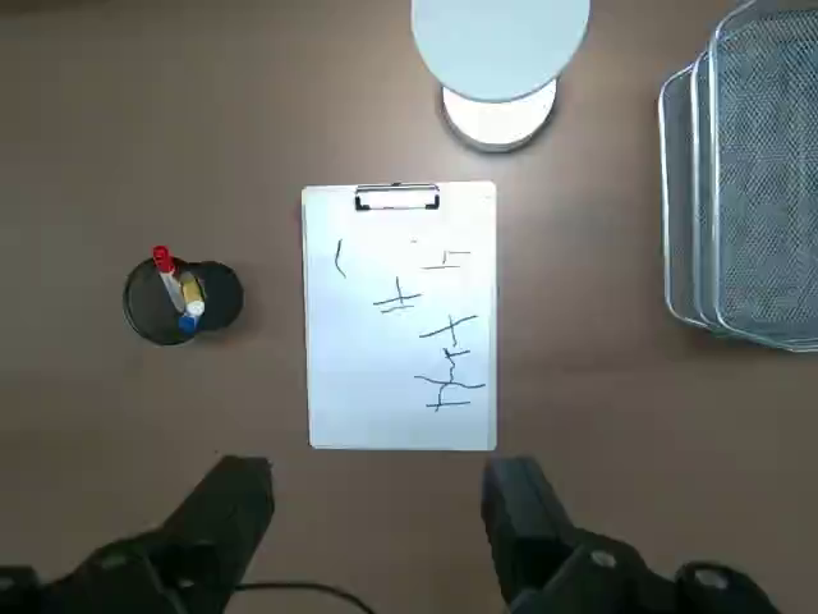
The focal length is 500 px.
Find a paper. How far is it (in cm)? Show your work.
Position in the image: (399, 282)
Edges: (399, 210), (399, 448)
Apparent size = 448 - 210 = 238 px
Actual size ≈ 27.7 cm
Depth = focal length × actual size / apparent size = 500 × 27.7 / 238 = 58.2 cm
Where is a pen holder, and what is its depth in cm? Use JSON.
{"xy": [151, 314], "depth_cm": 52.6}
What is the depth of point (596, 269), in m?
0.549
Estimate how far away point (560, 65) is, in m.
0.323
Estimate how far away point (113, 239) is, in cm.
59.0
